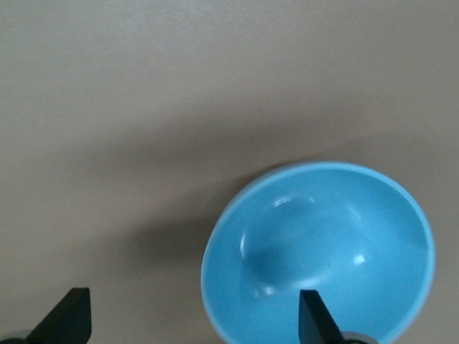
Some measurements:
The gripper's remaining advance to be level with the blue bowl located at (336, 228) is 8.3 centimetres.
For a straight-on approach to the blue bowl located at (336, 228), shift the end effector 9.3 centimetres right and 1.0 centimetres up.
